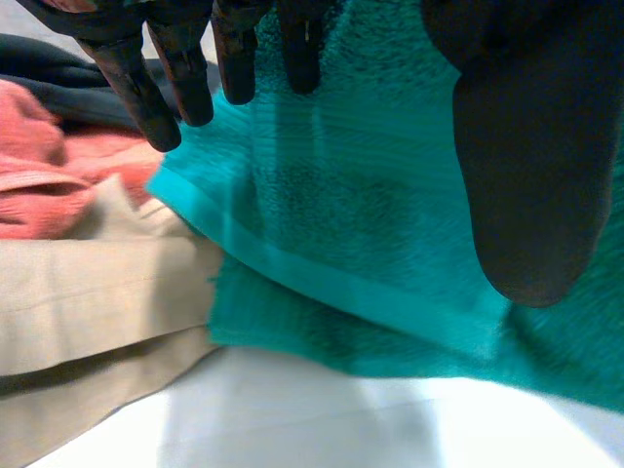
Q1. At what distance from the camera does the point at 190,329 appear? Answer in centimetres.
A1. 18.8 centimetres

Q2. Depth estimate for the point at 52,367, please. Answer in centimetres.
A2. 16.3 centimetres

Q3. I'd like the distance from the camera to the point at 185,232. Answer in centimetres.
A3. 22.2 centimetres

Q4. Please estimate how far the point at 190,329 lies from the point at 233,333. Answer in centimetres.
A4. 2.1 centimetres

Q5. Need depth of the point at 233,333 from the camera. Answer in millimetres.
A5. 187 millimetres

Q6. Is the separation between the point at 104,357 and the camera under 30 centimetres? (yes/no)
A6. yes

